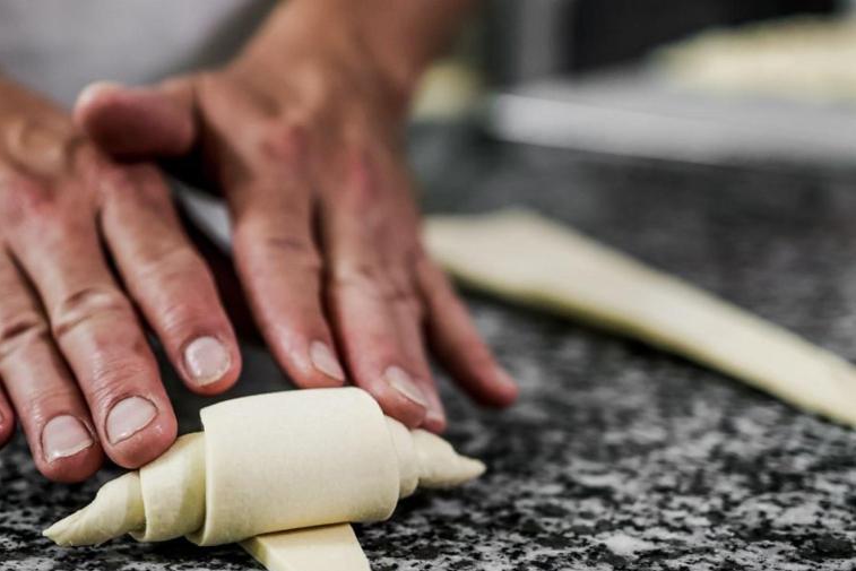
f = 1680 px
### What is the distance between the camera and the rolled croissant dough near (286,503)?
It's 42.8cm away.

